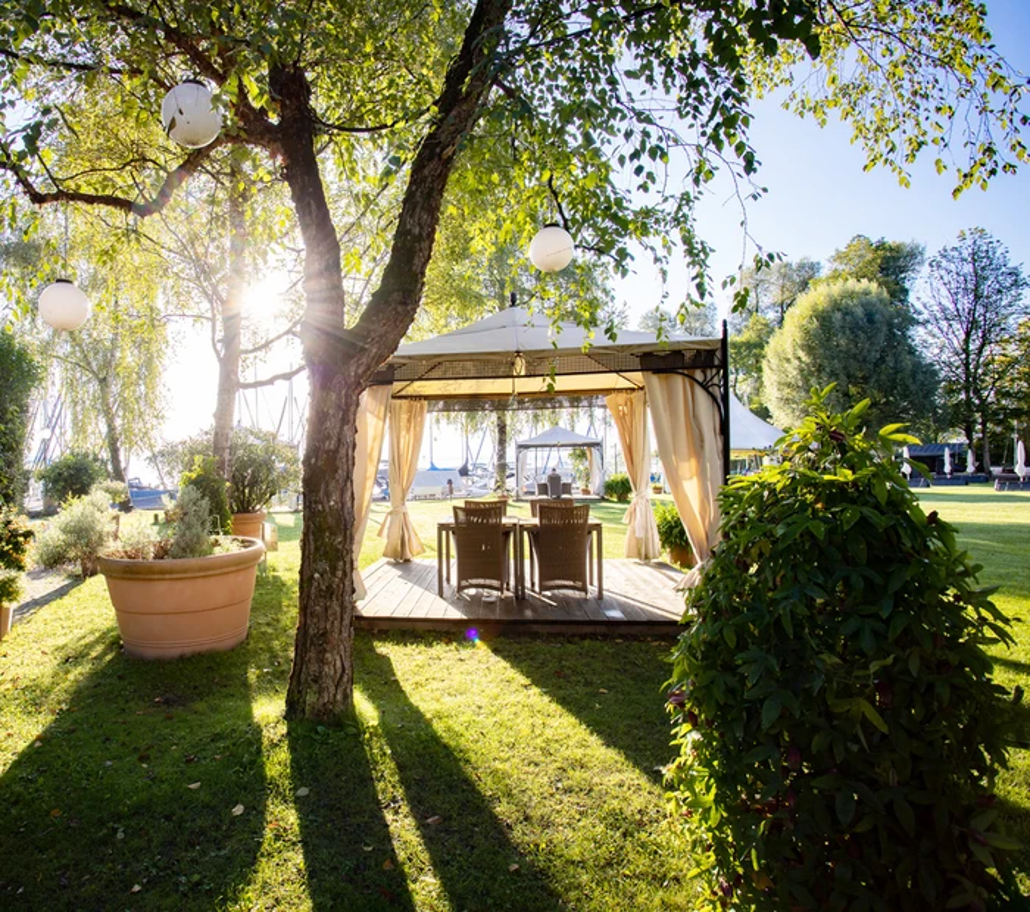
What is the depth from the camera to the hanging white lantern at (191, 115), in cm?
242.4
